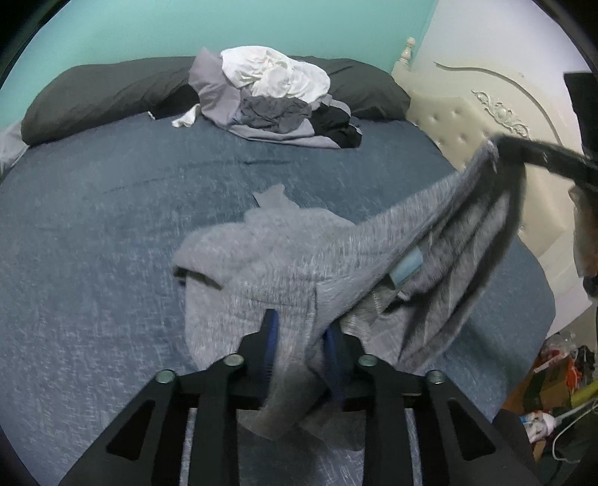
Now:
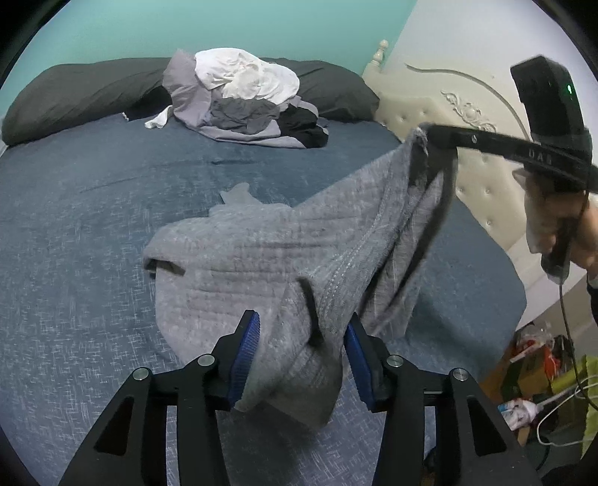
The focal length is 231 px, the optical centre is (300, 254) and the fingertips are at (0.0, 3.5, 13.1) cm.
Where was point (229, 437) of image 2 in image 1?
[259, 453]
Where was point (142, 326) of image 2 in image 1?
[170, 336]
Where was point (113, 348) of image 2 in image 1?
[138, 358]
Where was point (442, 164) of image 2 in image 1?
[509, 183]
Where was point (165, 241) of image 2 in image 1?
[196, 251]
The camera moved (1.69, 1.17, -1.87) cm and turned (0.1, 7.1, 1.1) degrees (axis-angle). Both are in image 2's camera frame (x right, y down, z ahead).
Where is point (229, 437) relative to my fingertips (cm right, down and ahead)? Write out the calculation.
In image 1: (259, 453)
Lens distortion: too large to triangulate
Depth ≈ 19.1 cm
Right of the camera ≈ -8.0 cm
Down from the camera ≈ 20.9 cm
Offset = (right, down, depth) - fingertips = (-8.0, 20.9, 19.1) - (0.0, 3.5, 13.1) = (-8.0, 17.4, 6.0) cm
Between the fingers? no
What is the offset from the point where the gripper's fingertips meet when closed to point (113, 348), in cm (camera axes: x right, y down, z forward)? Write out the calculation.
In image 1: (138, 358)
Lens distortion: large, but it has little effect on this depth
Without the rotation = (138, 358) rotated by (-0.1, -7.1, -1.1) degrees = (93, 373)
Parallax in y = 373 - 348 = 25 px
Pixels from centre = 373 - 254 = 119 px
Depth = (focal length * move down - pixels from centre * move ahead) / parallax = (231 * 1.17 - 119 * (-1.87)) / 25 = (270.27 - (-222.53)) / 25 = 492.8 / 25 = 19.7 cm
Right of the camera ≈ -23.1 cm
Down from the camera ≈ 11.7 cm
Offset = (right, down, depth) - fingertips = (-23.1, 11.7, 19.7) - (0.0, 3.5, 13.1) = (-23.1, 8.2, 6.6) cm
Between the fingers? no
